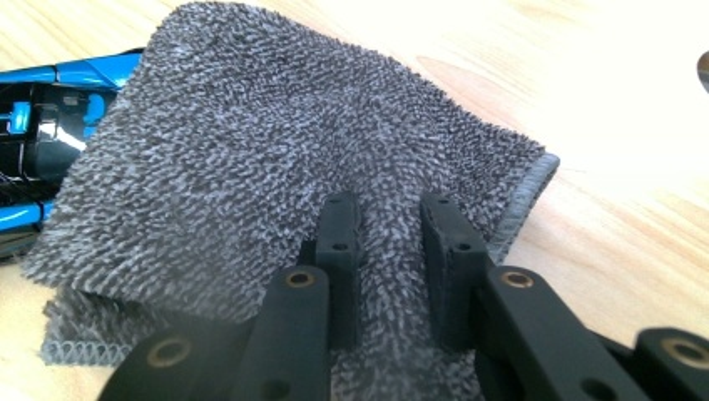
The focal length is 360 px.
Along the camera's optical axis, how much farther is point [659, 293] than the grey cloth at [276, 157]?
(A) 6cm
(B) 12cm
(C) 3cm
C
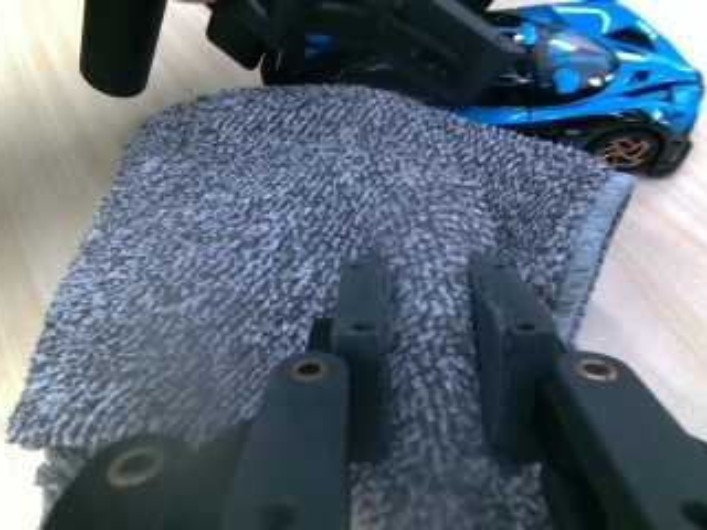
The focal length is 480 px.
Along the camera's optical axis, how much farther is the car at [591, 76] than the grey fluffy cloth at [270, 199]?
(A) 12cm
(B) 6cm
B
